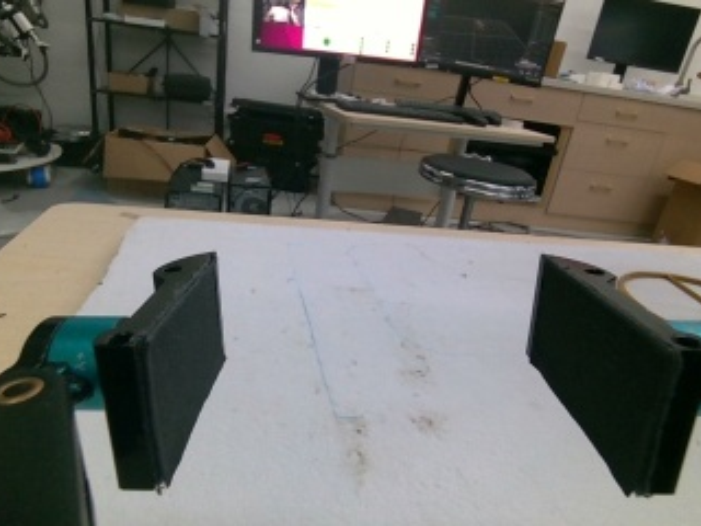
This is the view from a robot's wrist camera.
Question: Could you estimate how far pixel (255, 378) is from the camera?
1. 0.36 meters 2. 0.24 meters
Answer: 2

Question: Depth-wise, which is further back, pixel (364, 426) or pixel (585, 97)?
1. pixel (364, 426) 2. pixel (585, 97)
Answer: 2

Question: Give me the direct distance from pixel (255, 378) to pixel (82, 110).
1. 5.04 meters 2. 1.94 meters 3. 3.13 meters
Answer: 3

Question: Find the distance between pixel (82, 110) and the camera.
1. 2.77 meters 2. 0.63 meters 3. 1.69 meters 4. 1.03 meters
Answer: 1

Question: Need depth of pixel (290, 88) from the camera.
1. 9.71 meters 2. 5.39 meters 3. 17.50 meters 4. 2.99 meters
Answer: 4

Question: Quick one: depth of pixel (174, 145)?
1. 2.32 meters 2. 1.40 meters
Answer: 1

